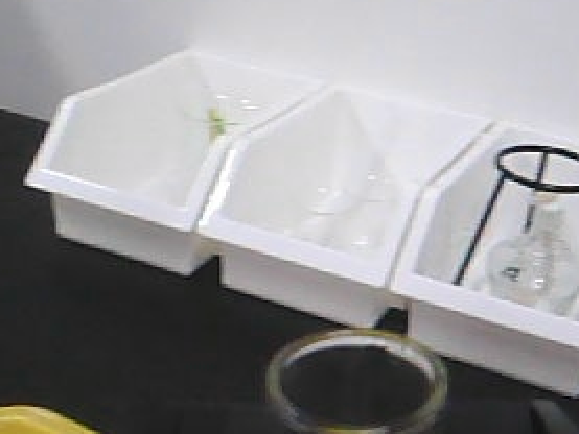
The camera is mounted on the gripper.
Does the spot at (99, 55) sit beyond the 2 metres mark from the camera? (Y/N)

N

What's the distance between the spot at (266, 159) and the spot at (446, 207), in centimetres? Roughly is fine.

16 centimetres

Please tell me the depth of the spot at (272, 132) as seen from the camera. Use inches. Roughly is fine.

33 inches

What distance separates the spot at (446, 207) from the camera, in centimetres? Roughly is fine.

76 centimetres

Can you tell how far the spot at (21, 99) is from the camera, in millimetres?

1143 millimetres

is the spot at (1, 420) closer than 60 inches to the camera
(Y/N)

Y

